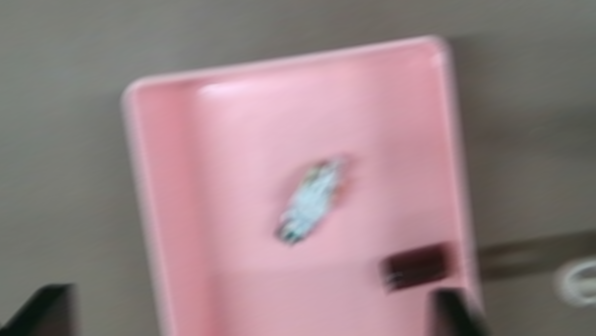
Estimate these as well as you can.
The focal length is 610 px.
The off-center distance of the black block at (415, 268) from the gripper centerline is 117 mm to the right.
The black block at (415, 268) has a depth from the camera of 517 mm.
